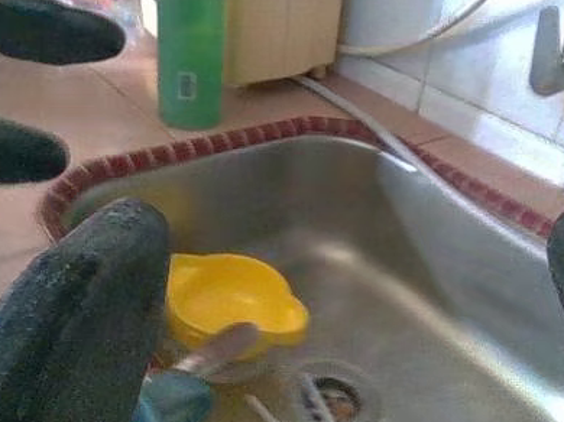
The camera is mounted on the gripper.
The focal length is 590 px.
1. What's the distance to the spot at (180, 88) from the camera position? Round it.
52 cm
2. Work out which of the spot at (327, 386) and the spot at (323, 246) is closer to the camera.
The spot at (327, 386)
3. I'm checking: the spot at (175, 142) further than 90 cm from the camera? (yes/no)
No
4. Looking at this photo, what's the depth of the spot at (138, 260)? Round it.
8 cm
